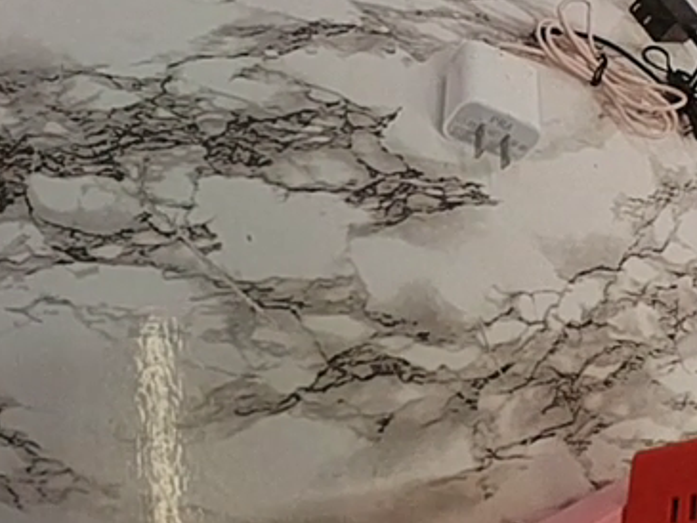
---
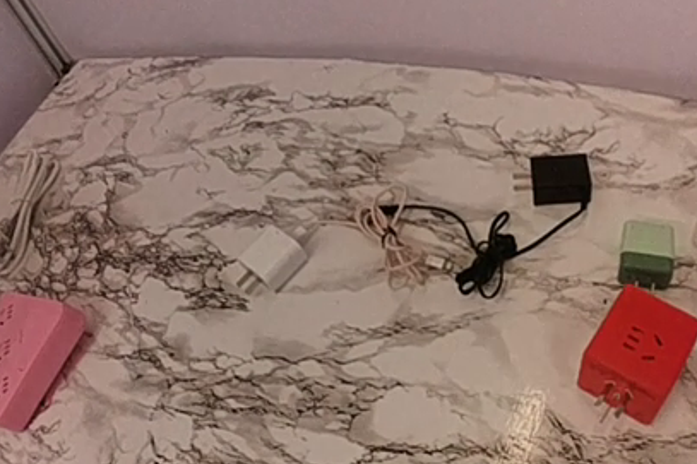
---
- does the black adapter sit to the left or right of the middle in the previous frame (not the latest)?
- right
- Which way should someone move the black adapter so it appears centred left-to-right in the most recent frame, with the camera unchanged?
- left
